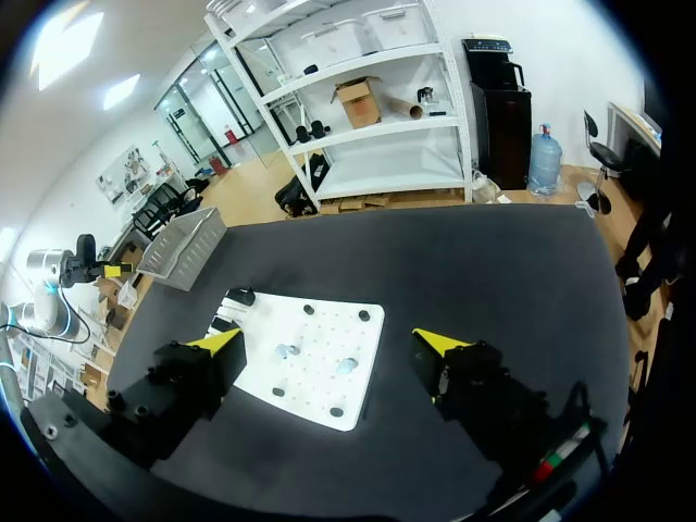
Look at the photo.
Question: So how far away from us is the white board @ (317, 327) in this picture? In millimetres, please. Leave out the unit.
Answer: 292

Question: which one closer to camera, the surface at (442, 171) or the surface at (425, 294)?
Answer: surface at (425, 294)

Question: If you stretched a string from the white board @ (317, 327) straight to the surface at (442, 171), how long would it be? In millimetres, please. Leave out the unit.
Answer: 1465

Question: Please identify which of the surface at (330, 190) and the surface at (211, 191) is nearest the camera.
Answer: surface at (330, 190)

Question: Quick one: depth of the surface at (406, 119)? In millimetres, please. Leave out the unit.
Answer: 1089

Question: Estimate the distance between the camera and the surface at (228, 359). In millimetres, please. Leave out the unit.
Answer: 87

